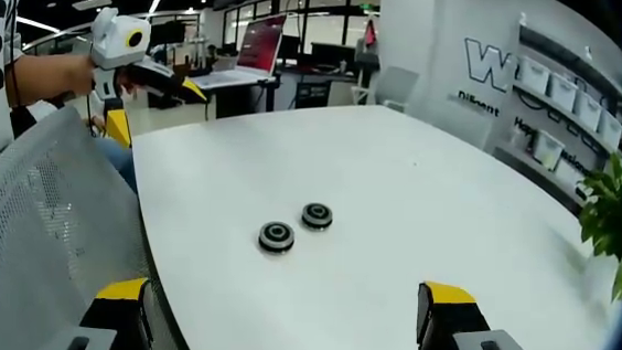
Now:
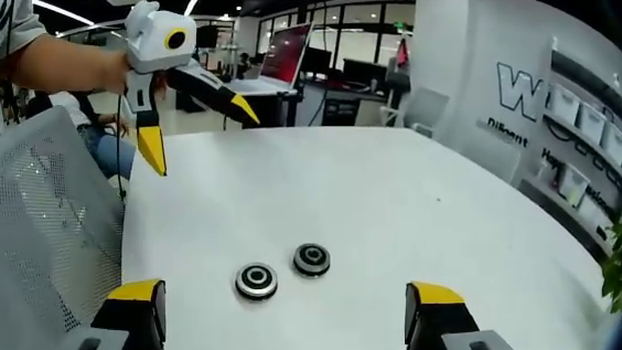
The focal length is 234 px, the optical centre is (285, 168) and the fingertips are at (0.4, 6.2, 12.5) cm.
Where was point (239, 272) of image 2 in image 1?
[261, 230]
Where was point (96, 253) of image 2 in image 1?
[119, 240]
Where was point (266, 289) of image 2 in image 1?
[286, 241]
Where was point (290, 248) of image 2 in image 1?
[298, 208]
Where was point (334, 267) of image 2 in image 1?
[336, 221]
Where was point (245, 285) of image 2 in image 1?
[268, 239]
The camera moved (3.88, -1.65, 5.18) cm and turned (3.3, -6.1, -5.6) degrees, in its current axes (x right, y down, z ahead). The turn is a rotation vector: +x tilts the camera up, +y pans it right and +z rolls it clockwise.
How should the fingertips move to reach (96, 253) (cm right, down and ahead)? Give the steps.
Match in image 1: (119, 240)
Lens distortion: too large to triangulate
Depth ≈ 19.1 cm
Right of the camera ≈ -21.8 cm
Down from the camera ≈ 9.7 cm
Offset = (right, down, depth) − fingertips = (-21.8, 9.7, 19.1) − (0.4, 6.2, 12.5) = (-22.2, 3.5, 6.6) cm
Would closing now pinch that exact spot? no
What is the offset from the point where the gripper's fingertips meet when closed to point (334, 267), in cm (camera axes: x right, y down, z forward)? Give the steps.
Match in image 1: (336, 221)
Lens distortion: too large to triangulate
Depth ≈ 26.2 cm
Right of the camera ≈ 6.0 cm
Down from the camera ≈ 12.0 cm
Offset = (right, down, depth) − fingertips = (6.0, 12.0, 26.2) − (0.4, 6.2, 12.5) = (5.6, 5.8, 13.7) cm
Would closing now pinch that exact spot? no
